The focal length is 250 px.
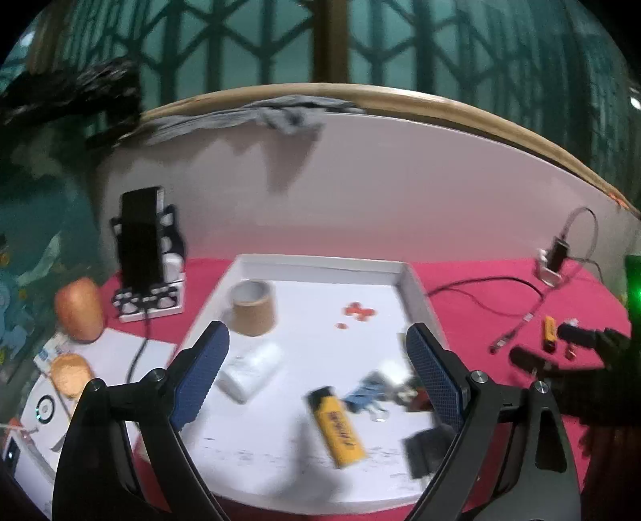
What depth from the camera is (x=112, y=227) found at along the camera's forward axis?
0.915 feet

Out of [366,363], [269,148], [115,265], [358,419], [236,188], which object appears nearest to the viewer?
[358,419]

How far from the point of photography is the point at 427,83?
41.8 centimetres

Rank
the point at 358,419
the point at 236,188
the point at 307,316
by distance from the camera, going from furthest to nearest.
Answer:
1. the point at 236,188
2. the point at 307,316
3. the point at 358,419

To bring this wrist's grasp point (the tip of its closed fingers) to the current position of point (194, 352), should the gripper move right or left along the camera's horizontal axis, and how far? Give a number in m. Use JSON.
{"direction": "left", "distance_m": 0.048}

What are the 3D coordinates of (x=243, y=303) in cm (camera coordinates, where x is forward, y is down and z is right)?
(25.3, 4.3, -7.8)

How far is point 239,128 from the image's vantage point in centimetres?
31.7

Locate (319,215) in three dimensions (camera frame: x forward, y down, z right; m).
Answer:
(0.392, -0.076, 0.004)

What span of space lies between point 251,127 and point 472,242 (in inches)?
17.83

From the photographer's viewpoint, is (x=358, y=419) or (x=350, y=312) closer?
(x=358, y=419)

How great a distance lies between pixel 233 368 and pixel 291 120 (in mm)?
317

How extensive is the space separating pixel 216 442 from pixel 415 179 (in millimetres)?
435

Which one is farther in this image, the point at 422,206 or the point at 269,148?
the point at 422,206

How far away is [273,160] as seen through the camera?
0.345 metres

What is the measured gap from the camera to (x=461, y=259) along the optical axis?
17.47 inches

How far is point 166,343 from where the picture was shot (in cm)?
25.1

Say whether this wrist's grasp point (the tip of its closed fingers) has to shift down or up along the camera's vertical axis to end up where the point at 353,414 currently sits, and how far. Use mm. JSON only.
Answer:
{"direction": "down", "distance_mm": 103}

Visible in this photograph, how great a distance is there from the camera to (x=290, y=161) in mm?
348

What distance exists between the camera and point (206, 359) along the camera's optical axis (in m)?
0.087

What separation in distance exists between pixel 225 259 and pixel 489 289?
477 millimetres

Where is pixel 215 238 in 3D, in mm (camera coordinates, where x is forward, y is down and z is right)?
(403, -42, -176)

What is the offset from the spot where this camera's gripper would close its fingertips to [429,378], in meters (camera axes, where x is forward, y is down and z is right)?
(-0.045, 0.012, 0.046)

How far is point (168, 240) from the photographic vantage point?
1.084 ft

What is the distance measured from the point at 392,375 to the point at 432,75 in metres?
0.676

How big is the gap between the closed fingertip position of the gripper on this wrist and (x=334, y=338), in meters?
0.157

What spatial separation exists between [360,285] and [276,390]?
20.7 cm

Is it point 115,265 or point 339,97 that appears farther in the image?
point 115,265
